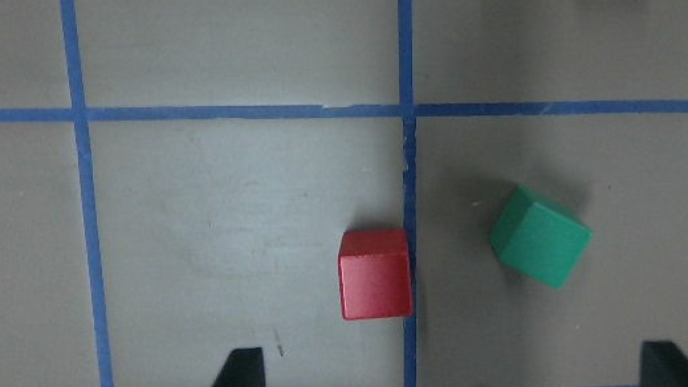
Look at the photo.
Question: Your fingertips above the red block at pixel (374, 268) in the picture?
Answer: no

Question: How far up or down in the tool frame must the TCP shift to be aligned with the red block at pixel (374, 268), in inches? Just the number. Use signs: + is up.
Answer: -2.4

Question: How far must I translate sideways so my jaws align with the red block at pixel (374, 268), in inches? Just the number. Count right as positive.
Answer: -1.3

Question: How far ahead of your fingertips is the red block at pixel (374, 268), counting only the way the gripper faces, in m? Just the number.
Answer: 0.257

